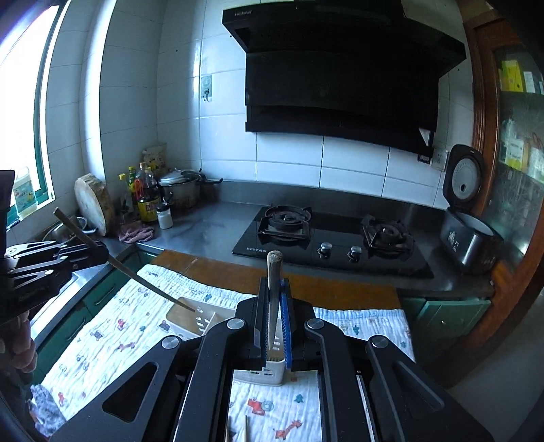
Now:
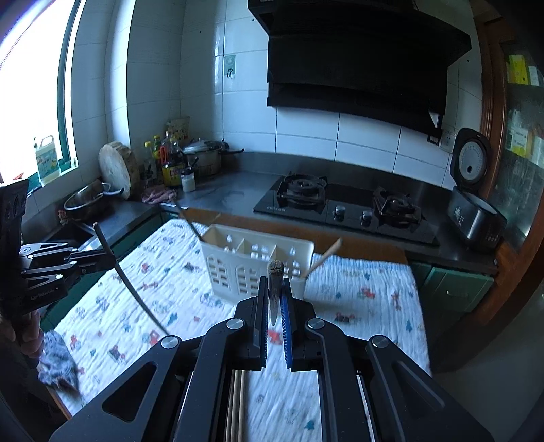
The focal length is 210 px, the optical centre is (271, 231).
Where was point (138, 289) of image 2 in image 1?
[115, 349]
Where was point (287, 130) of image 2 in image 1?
[268, 157]
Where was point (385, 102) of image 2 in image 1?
[373, 121]
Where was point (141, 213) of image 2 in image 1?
[117, 253]
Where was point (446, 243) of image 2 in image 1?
[439, 269]
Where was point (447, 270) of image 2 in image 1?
[442, 301]
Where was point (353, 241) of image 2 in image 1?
[341, 285]
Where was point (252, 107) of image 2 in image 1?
[230, 133]
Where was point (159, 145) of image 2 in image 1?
[134, 177]
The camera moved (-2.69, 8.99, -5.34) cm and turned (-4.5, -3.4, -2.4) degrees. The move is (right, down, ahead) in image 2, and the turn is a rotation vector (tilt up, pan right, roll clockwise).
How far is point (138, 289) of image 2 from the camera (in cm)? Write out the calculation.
Same point in image 1: (115, 349)
Lens distortion: too large to triangulate
Depth ~ 41.4 cm
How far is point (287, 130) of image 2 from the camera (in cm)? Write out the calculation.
Same point in image 1: (268, 157)
Lens distortion: too large to triangulate
Depth ~ 103.1 cm
